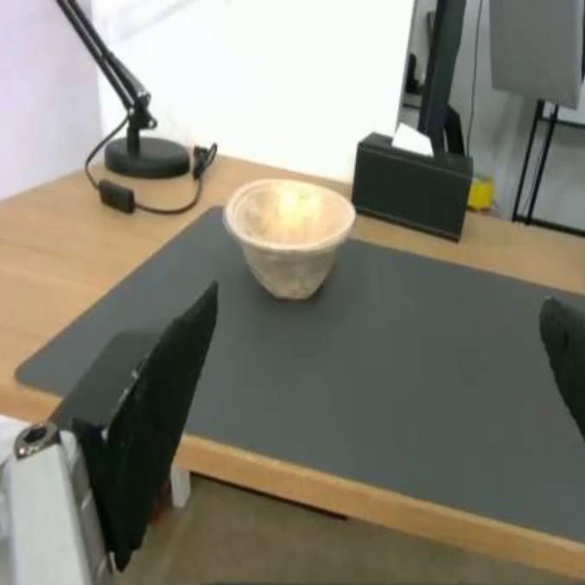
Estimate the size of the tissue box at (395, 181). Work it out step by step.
True span ≈ 19.3 cm
Edges: (355, 171), (466, 200)
Span in the image = √((466 - 355)² + (200 - 171)²) = 115 px
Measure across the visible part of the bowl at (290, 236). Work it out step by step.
True span ≈ 13.6 cm
Edges: (227, 203), (334, 259)
Span in the image = √((334 - 227)² + (259 - 203)²) = 121 px
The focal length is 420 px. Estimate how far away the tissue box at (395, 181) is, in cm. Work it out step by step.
Distance = focal length · true span / span in the image = 420 · 19.3 / 115 = 70.5 cm
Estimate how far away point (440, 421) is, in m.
0.378
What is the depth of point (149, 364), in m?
0.096
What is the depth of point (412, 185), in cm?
71.4
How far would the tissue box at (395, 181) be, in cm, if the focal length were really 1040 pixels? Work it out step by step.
Distance = focal length · true span / span in the image = 1040 · 19.3 / 115 = 174.5 cm
